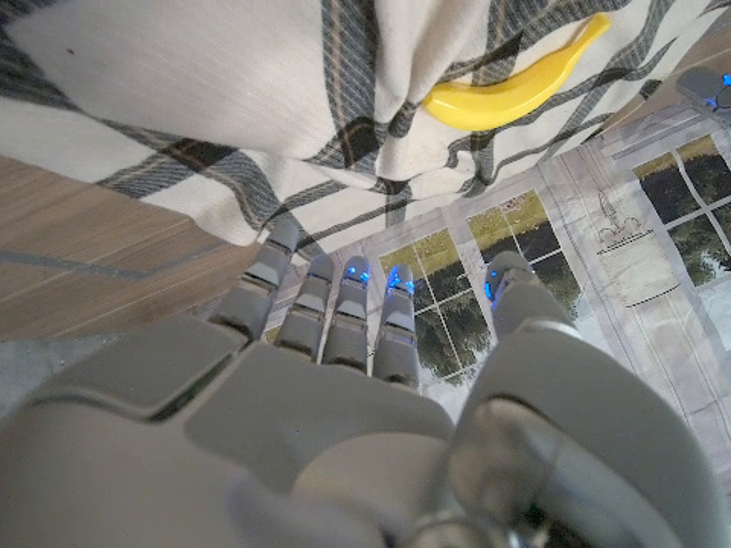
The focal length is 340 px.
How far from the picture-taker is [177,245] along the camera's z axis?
0.404 metres

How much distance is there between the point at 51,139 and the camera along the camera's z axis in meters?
0.204

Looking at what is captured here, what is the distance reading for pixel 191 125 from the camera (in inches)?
7.77

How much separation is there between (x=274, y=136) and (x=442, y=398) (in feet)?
1.843

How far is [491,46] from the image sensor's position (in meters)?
0.252

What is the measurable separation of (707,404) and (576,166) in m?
0.473

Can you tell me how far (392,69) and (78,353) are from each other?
26.39 inches

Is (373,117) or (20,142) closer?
(20,142)

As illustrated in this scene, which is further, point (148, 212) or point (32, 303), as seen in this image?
point (32, 303)

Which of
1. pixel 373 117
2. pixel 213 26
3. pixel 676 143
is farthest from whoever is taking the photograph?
pixel 676 143

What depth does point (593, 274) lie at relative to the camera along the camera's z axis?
64.1 centimetres

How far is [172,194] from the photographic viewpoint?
30.2 cm

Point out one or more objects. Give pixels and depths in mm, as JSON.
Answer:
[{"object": "banana", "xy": [518, 82], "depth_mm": 320}, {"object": "cloth", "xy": [192, 107], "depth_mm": 191}]

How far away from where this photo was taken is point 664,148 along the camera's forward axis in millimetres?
656

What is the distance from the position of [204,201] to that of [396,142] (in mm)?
189

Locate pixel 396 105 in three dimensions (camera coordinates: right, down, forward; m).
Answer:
(0.025, -0.121, 0.269)

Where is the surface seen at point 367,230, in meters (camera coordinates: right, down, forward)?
(0.006, -0.075, 0.641)

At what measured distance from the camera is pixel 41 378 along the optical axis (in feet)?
1.722
